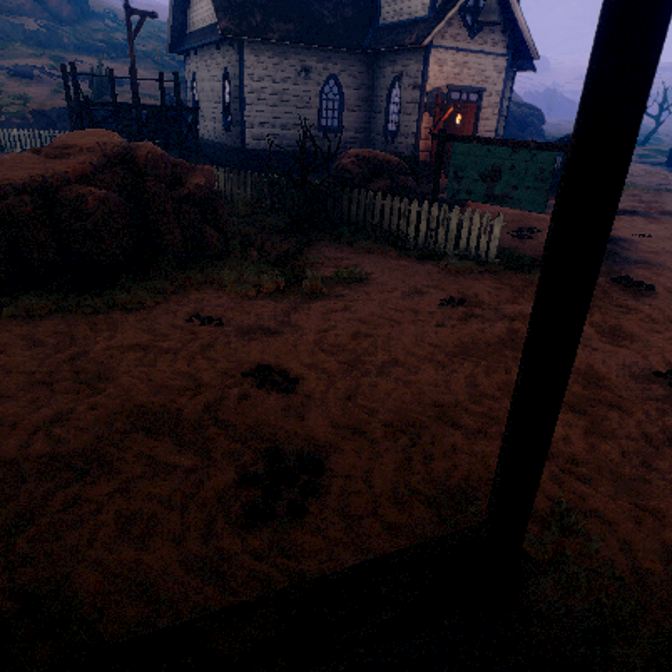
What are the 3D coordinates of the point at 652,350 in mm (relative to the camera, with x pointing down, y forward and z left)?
(221, 7139, -4224)

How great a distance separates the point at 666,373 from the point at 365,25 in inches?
893

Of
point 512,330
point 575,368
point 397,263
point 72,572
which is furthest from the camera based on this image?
point 397,263

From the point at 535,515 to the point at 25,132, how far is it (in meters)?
30.8

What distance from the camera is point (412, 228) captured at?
1196cm

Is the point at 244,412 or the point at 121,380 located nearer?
the point at 244,412

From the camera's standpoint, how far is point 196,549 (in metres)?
3.38

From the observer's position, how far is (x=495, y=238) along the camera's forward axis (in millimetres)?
10758

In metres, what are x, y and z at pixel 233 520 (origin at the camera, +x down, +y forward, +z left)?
(1.32, 3.68, 0.73)

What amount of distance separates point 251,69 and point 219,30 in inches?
69.9

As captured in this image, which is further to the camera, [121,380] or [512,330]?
[512,330]

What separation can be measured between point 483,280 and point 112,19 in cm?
6641

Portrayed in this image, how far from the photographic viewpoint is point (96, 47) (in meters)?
50.3

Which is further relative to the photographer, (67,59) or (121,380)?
(67,59)

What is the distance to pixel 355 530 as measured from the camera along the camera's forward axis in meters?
3.63

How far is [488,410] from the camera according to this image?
537cm

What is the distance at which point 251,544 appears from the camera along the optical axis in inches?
136

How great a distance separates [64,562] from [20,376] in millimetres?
2881

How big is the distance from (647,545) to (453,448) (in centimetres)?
163

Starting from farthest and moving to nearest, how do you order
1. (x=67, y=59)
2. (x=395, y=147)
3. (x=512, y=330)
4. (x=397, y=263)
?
1. (x=67, y=59)
2. (x=395, y=147)
3. (x=397, y=263)
4. (x=512, y=330)

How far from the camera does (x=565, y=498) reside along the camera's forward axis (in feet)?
13.5

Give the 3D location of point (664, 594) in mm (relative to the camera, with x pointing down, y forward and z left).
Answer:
(1642, 3232, -2078)

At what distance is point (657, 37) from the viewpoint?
1.30 metres
